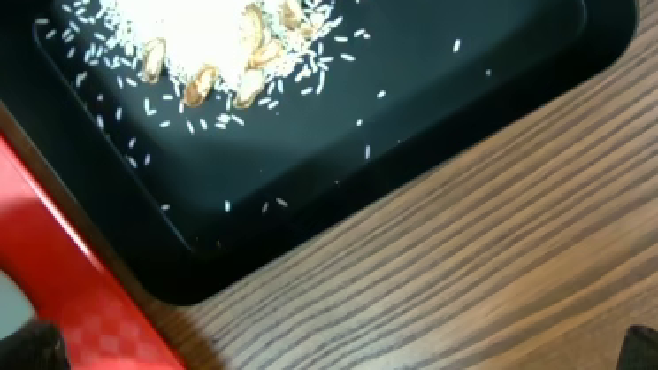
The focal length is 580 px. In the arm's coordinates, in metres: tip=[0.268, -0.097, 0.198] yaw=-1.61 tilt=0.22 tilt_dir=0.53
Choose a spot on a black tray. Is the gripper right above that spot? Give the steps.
Black tray: at (542, 22)
Spot straight below the gripper: (391, 114)
Gap right in the image ≈ 0.069 m
Gap up in the image ≈ 0.048 m
Image right, in the arm's axes = (cos(yaw), sin(yaw)) = (cos(-1.61), sin(-1.61)) = (-0.039, -0.999)
Image up, in the arm's axes = (-sin(yaw), cos(yaw)) = (0.999, -0.039)
Move = gap right × image right + gap up × image up = 0.069 × (-0.039, -0.999) + 0.048 × (0.999, -0.039) = (0.045, -0.071) m
New position = tip + move = (0.268, -0.097) + (0.045, -0.071) = (0.313, -0.168) m
Length of the move = √(0.045² + (-0.071)²) = 0.084 m
Lined up (within 0.02 m)? 0.084 ≥ 0.02, so no
